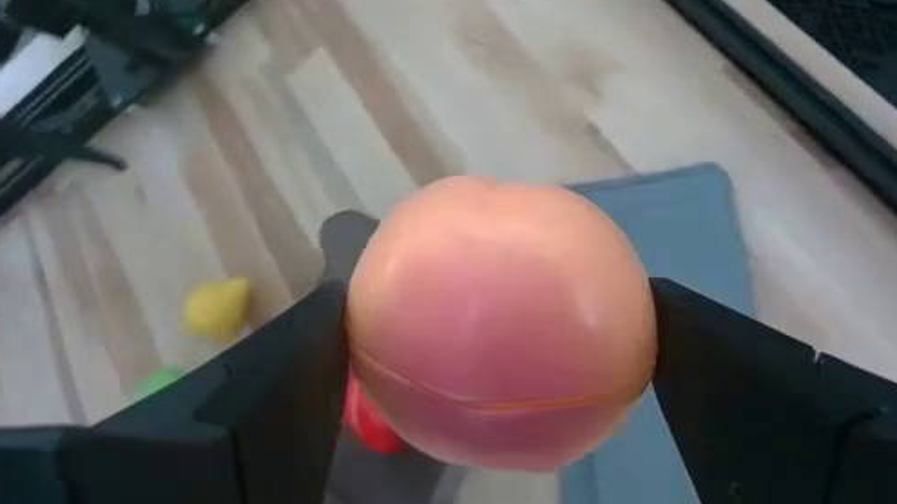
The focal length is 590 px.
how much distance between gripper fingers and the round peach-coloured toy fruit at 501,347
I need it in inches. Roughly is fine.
1 inch.
